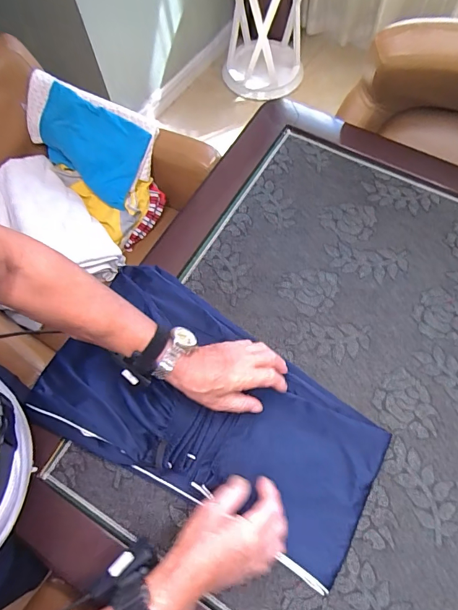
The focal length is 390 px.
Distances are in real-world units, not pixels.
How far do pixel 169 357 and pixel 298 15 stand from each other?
6.136 feet

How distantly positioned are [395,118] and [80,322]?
103.3 cm

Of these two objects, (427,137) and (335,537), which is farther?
(427,137)

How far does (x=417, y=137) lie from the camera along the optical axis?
3.571ft

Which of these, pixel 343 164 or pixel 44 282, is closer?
pixel 44 282

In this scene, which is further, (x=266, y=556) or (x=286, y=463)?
(x=286, y=463)

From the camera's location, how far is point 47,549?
0.54 m

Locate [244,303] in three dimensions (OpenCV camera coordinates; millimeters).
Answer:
(27, -3, 680)

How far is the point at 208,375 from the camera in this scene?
508mm

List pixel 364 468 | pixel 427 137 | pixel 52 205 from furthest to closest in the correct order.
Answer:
1. pixel 427 137
2. pixel 52 205
3. pixel 364 468

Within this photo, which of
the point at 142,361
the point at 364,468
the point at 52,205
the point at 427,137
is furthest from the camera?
the point at 427,137

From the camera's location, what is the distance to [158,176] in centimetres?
102.3

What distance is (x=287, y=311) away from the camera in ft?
2.22

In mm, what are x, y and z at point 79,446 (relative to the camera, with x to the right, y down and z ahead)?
(-225, 213, 589)

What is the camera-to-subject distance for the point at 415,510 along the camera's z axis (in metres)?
0.55

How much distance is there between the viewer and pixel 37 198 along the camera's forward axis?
38.34 inches

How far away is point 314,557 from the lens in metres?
0.51

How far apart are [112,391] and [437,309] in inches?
22.02

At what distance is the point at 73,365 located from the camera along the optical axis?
24.10 inches

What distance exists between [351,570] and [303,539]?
77 mm

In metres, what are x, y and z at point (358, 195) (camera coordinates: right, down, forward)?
(0.253, -0.215, 0.767)

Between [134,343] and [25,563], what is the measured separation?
0.41 m

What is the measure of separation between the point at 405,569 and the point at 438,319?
38.0 centimetres
